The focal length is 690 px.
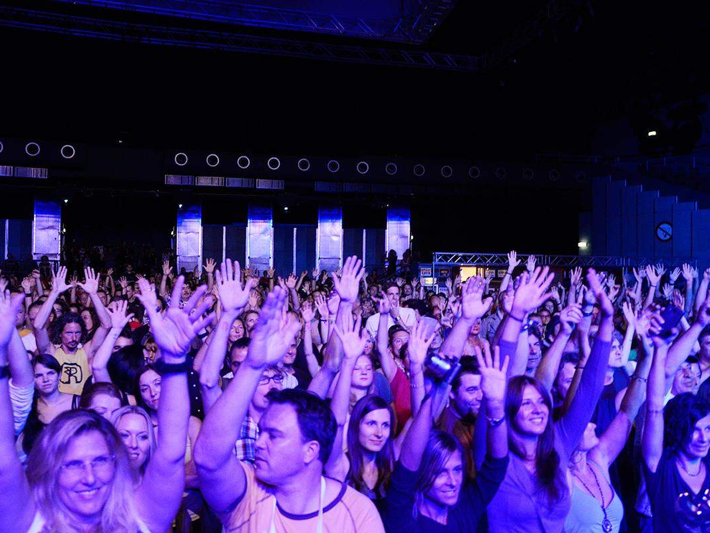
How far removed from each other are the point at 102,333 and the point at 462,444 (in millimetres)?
2748

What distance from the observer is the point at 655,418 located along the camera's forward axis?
266 centimetres

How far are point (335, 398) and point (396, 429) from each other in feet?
2.77

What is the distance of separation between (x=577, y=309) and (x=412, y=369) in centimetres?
126

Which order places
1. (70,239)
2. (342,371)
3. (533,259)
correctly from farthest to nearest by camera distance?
1. (70,239)
2. (533,259)
3. (342,371)

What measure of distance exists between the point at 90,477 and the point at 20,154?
14453 mm

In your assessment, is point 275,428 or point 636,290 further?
point 636,290

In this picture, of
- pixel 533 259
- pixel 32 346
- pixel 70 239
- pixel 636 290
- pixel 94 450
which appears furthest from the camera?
pixel 70 239

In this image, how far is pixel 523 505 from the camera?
2.38 meters

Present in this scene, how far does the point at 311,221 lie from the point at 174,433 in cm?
1867

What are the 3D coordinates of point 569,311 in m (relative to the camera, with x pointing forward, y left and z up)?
(3.62, -1.12, -0.24)

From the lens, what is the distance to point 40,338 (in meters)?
4.32

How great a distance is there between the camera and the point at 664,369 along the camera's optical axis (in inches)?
112

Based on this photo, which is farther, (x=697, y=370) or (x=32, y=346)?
(x=32, y=346)

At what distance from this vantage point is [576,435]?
8.69 ft

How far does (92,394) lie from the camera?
2786 mm

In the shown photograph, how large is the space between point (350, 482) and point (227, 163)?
13825mm

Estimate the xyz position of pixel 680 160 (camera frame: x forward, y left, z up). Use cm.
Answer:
(1768, -831, 271)

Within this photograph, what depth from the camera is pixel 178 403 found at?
67.2 inches

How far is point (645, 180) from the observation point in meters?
17.5

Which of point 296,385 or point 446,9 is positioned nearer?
point 296,385

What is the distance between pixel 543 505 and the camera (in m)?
2.39

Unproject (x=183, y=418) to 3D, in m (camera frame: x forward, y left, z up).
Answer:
(1.72, 0.43, -0.38)
